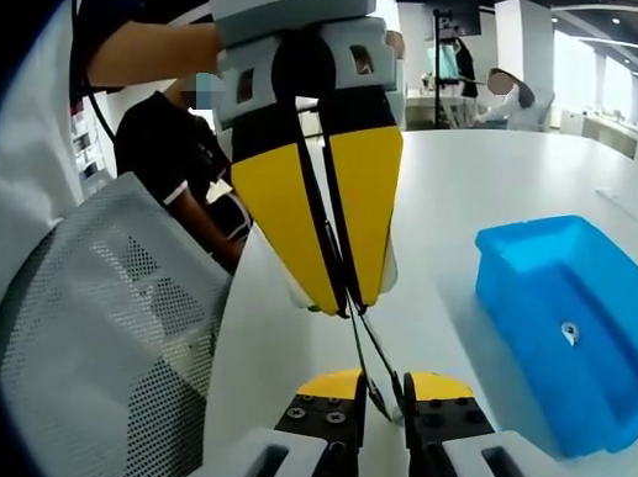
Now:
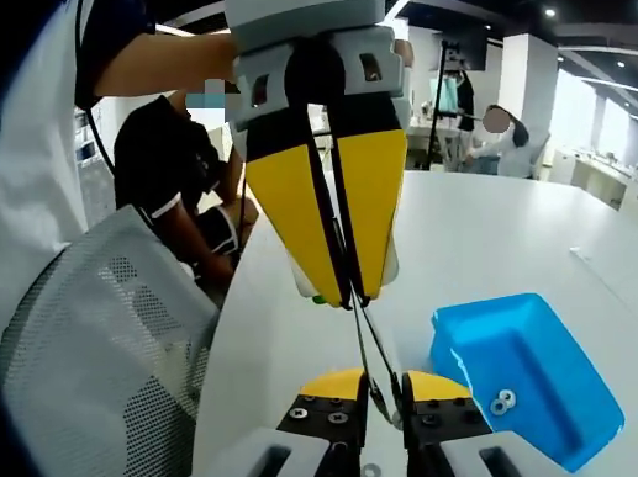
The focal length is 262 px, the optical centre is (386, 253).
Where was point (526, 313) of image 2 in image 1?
[573, 238]
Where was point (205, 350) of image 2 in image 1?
[218, 322]
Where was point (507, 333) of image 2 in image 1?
[554, 265]
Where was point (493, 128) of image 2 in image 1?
[497, 91]
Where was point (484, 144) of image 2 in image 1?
[489, 109]
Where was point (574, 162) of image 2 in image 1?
[582, 120]
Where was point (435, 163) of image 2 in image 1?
[442, 129]
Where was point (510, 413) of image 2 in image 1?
[577, 347]
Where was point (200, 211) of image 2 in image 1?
[210, 201]
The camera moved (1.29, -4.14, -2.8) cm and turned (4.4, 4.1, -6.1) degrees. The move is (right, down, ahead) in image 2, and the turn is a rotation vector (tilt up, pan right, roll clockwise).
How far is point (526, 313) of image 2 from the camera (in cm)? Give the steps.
Match in image 1: (573, 238)
Lens distortion: too large to triangulate
Estimated depth ≈ 23.5 cm
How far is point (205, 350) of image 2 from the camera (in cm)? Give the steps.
Match in image 1: (218, 322)
Lens distortion: too large to triangulate
Estimated depth ≈ 21.8 cm
